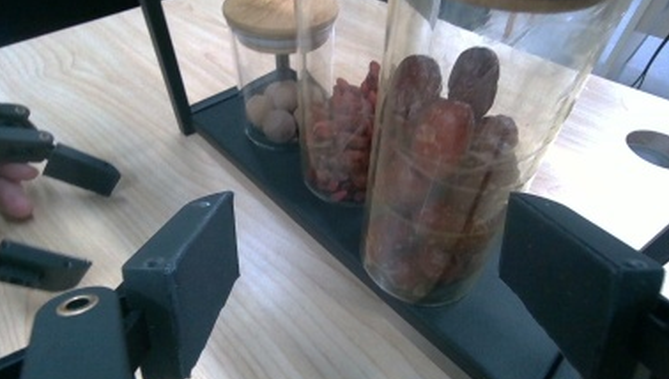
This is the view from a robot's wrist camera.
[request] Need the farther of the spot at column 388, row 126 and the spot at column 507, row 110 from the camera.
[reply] the spot at column 388, row 126
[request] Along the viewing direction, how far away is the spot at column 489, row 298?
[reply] 19.5 centimetres
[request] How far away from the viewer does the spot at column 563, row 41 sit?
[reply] 9.7 centimetres
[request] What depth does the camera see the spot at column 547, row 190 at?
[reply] 27.0 centimetres
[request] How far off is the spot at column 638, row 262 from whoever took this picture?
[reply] 6.3 centimetres
